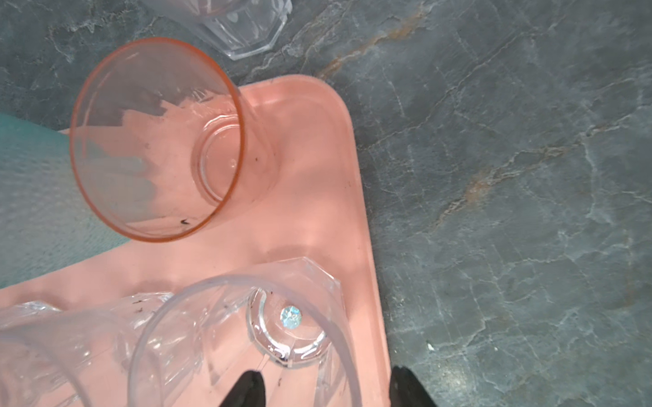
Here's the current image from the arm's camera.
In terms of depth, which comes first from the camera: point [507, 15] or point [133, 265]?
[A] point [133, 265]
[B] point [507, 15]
B

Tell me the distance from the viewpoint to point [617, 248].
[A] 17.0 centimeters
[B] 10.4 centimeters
A

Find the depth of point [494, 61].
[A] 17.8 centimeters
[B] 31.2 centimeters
A

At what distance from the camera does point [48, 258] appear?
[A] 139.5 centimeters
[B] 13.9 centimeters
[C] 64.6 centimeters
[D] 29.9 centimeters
B

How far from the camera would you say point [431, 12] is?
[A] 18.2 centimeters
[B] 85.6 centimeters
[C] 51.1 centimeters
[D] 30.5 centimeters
A

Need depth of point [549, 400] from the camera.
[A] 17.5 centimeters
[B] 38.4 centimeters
A

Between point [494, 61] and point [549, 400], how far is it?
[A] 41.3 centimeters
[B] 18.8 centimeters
B

